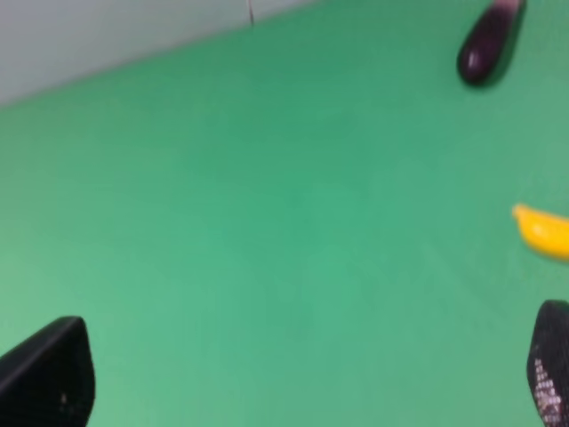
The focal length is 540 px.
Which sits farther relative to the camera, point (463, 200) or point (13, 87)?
point (13, 87)

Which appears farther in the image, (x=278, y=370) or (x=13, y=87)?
(x=13, y=87)

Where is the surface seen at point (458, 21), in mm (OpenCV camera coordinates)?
(205, -221, 639)

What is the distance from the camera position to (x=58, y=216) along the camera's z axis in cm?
56.9

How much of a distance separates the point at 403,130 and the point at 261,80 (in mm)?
173

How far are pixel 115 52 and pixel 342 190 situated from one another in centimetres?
32.9

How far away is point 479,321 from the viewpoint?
0.478 metres

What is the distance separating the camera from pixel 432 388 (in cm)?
45.5

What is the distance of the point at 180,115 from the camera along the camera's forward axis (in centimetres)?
61.6

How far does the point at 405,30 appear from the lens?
641 mm

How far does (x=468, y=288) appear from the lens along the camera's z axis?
0.492 metres

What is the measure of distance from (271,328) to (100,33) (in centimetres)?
39.7

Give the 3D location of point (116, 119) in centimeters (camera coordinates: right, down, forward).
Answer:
(-19.0, -10.4, 62.1)

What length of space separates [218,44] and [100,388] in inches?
16.05

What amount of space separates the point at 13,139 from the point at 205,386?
1.204ft

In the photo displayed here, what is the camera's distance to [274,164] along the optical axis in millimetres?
575

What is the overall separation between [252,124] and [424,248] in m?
0.230

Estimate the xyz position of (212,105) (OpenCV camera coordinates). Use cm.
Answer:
(-8.1, -12.0, 61.8)

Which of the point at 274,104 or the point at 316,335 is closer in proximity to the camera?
the point at 316,335

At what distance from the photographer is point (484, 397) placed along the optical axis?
1.472ft

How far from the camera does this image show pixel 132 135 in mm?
609
